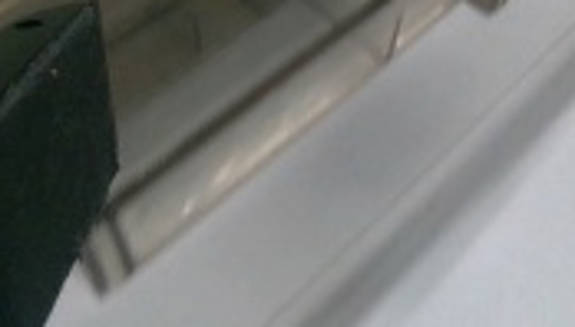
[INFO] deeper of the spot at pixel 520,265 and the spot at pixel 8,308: The spot at pixel 520,265.
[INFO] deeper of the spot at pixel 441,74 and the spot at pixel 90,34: The spot at pixel 441,74.
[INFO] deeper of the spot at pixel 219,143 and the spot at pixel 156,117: The spot at pixel 156,117.
